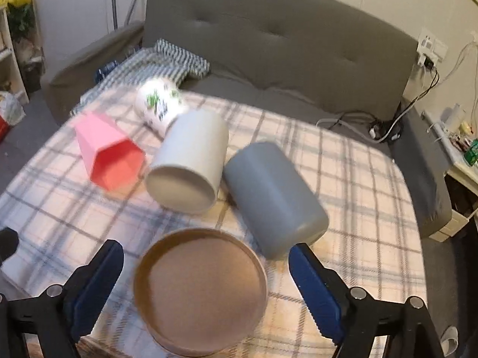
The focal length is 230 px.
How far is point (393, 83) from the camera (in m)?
0.630
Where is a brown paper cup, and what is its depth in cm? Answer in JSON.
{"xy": [201, 291], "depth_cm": 11.6}
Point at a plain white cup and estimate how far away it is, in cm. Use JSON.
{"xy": [188, 164], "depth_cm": 19.5}
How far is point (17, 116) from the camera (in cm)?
113.5
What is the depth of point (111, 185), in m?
0.254
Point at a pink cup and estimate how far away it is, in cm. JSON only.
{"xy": [109, 153], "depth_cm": 23.2}
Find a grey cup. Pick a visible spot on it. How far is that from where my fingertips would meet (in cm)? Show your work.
Where the fingertips would meet: pixel (208, 244), depth ≈ 12.9 cm
Grey cup: pixel (273, 194), depth ≈ 19.2 cm
Forward = object depth − fingertip depth = 19.2 − 12.9 = 6.3 cm
Right of the fingertips ≈ 5.6 cm
Down from the fingertips ≈ -2.4 cm
Straight-line distance = √(forward² + right² + down²) = √(6.3² + 5.6² + (-2.4)²) = 8.8 cm
